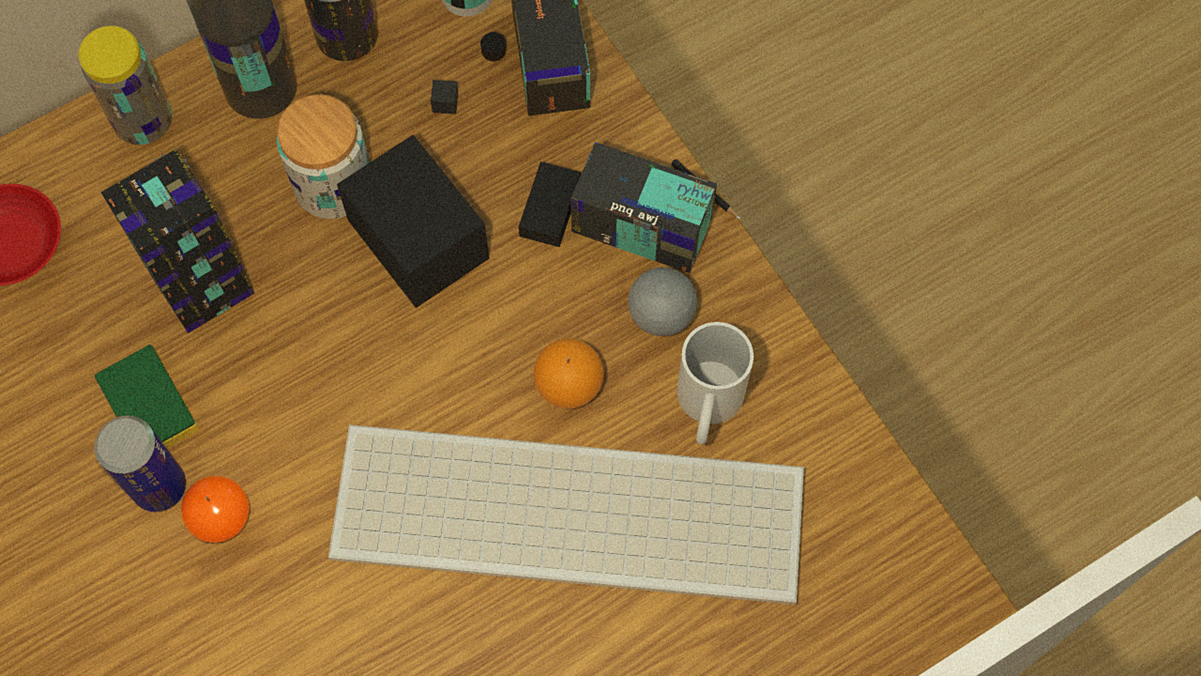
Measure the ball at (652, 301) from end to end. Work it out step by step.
Real span ~ 6.5 cm
Edges: (628, 301), (696, 301)
Apparent span = 696 - 628 = 68 px
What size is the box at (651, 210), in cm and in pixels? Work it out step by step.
Real span ~ 13.2 cm
Edges: (577, 184), (706, 229)
Apparent span = sqrt((706 - 577)**2 + (229 - 184)**2) = 137 px
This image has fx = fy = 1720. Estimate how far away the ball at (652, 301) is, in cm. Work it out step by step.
Distance from the camera = focal length * real span / apparent span = 1720 * 6.5 / 68 = 164.4 cm
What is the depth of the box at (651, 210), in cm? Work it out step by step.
Distance from the camera = focal length * real span / apparent span = 1720 * 13.2 / 137 = 165.7 cm
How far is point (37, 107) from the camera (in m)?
2.232
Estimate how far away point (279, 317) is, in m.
1.695
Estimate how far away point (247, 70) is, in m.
1.686
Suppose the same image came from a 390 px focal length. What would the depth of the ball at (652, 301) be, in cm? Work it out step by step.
Distance from the camera = focal length * real span / apparent span = 390 * 6.5 / 68 = 37.3 cm
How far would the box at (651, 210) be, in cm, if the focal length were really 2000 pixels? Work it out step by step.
Distance from the camera = focal length * real span / apparent span = 2000 * 13.2 / 137 = 192.7 cm
